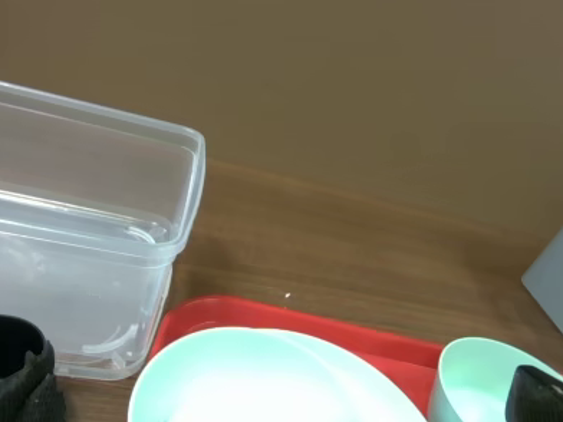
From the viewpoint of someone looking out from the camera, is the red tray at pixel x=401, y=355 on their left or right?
right
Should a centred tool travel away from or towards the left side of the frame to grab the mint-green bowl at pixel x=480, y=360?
away from
